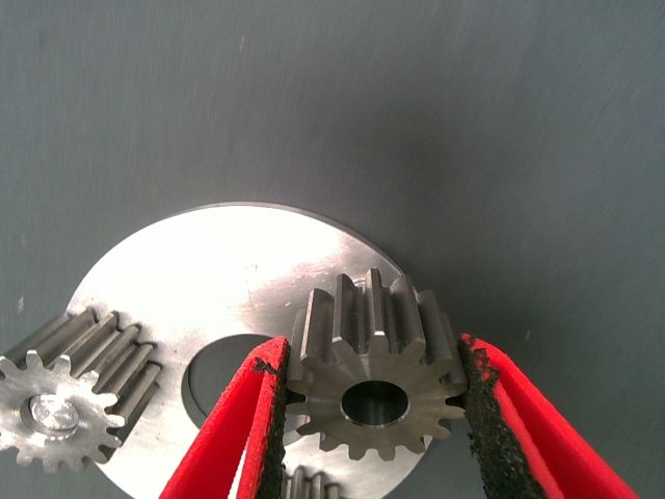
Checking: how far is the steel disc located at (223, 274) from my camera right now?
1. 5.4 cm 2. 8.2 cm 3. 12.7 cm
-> 3
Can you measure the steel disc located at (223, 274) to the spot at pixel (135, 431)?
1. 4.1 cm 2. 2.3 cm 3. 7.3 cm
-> 3
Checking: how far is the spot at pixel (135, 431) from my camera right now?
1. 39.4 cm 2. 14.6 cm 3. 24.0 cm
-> 2
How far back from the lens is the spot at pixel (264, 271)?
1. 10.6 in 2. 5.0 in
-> 2
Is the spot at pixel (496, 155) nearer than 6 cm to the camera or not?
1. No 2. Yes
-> 1
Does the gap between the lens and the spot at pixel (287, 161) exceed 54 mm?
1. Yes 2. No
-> 1
